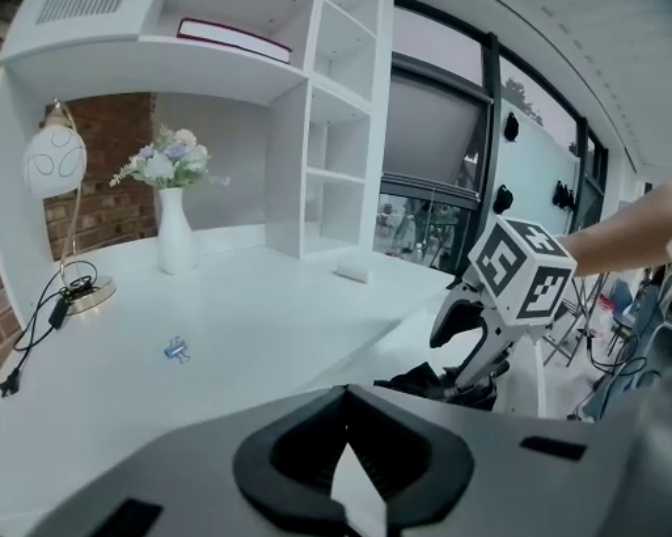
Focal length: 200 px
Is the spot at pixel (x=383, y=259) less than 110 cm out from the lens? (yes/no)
yes
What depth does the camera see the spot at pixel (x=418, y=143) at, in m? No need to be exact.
1.18 m
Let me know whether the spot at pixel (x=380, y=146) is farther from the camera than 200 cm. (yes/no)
no
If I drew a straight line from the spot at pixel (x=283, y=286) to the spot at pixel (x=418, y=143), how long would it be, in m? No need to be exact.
1.36 m
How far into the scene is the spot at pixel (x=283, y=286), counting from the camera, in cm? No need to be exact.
39 cm
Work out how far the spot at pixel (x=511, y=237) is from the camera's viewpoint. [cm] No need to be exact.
14 cm
